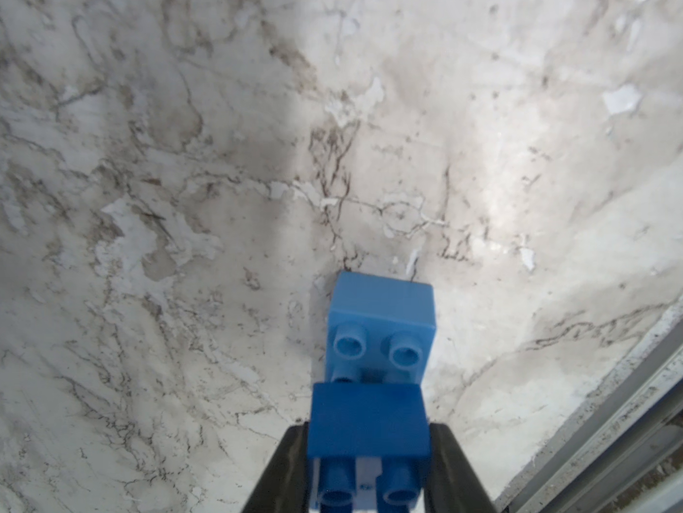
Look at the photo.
left/right + up/down from the gripper's centerline to the light blue brick at pixel (382, 320)
A rough figure will do.
right by 6 millimeters and up by 30 millimeters
How does the arm need to move the fingertips, in the gripper frame, to reach the dark blue brick at pixel (370, 410)? A rough figure will do.
right by 2 millimeters, up by 15 millimeters and back by 3 millimeters
What's the along-axis gap between the gripper tips and the light blue brick at pixel (382, 320)? A rough figure will do.
around 12 millimeters
